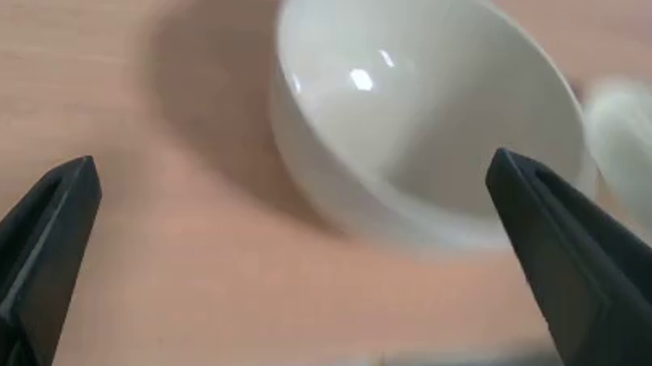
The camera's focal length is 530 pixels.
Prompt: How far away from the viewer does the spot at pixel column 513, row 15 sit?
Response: 43.2 cm

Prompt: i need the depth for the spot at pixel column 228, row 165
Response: 22.9 cm

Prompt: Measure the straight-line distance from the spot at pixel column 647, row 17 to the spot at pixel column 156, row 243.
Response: 55.6 cm

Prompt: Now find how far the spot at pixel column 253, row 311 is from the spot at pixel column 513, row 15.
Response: 34.1 cm

